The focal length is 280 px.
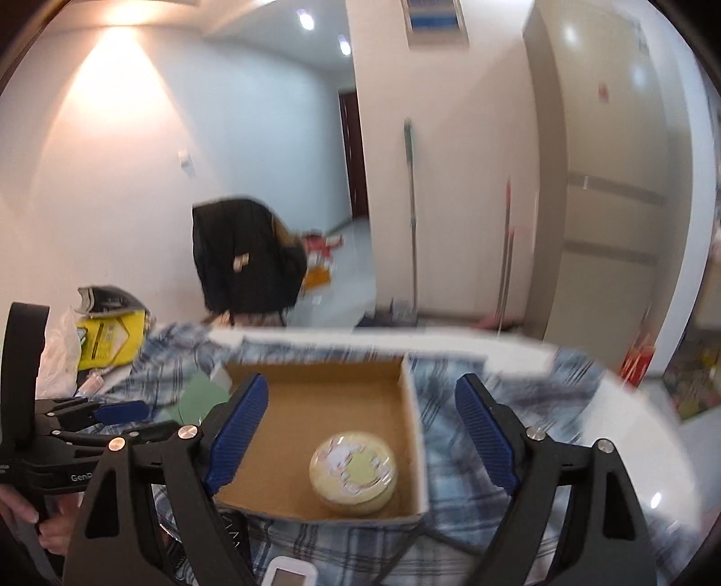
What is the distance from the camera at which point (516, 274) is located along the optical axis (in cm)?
135.1

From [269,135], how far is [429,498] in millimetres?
2955

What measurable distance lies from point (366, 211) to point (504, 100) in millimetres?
3355

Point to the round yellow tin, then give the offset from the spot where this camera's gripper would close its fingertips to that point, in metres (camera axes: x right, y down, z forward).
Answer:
(354, 467), offset (-0.005, 0.095, 0.062)

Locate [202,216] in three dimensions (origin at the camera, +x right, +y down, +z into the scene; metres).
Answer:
(-0.825, -0.445, 1.246)

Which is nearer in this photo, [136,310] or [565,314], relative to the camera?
[136,310]

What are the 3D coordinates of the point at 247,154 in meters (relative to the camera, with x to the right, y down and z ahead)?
(-1.002, -1.314, 2.100)

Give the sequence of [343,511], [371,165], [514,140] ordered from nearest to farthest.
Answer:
1. [343,511]
2. [514,140]
3. [371,165]

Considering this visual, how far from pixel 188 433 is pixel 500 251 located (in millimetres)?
1532

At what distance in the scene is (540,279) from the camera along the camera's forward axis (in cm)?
112.2

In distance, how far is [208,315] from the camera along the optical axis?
1.950 m

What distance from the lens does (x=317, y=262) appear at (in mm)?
2326

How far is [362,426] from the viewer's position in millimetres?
276

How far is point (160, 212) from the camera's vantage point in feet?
4.690

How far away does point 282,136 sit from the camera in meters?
2.501

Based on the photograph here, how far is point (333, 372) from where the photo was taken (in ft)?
1.058

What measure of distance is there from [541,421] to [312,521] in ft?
0.774

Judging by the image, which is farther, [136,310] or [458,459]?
[136,310]
